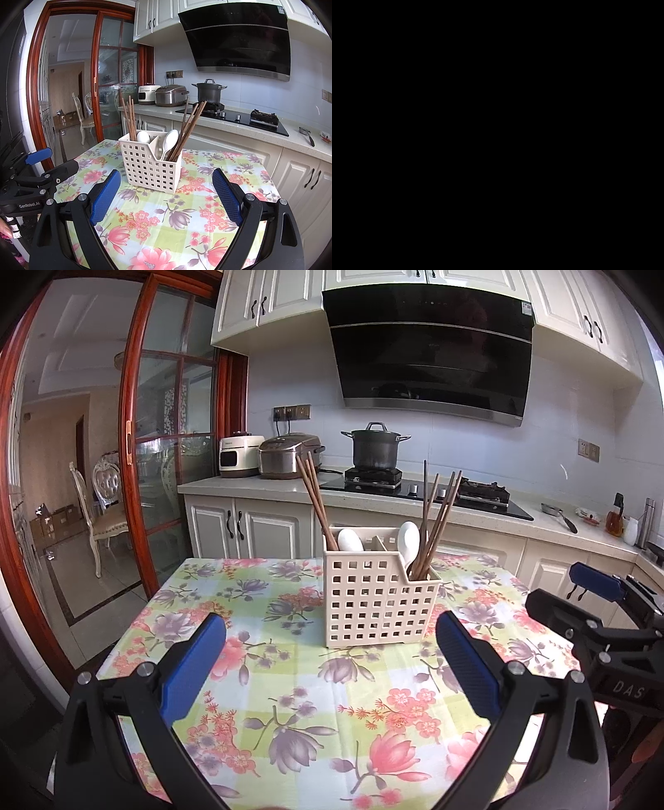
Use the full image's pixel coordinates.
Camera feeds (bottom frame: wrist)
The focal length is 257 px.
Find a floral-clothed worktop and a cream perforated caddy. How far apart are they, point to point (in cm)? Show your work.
Floral-clothed worktop: at (291, 685), depth ≈ 26.8 cm
Cream perforated caddy: at (374, 603), depth ≈ 30.2 cm
Offset across the image ≈ 13.9 cm
Depth offset = 30.2 − 26.8 = 3.4 cm
Distance = √(offset across the image² + depth offset²) = √(13.9² + 3.4²) = 14.3 cm
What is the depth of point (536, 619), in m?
0.109
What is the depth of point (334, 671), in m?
0.293
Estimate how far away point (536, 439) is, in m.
0.922
